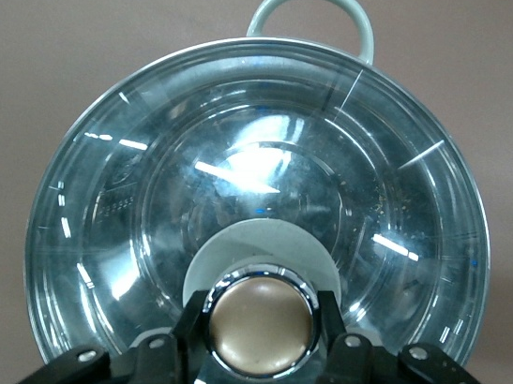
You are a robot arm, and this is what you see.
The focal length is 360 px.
**Question:** Hey, how wide's the tan knob at pixel column 260, row 330? Report lengths in millimeters. Leave out the unit.
**Answer:** 38

**Question:** Report the depth value at the tan knob at pixel column 260, row 330. Report lengths in millimeters. Leave out the unit.
**Answer:** 133

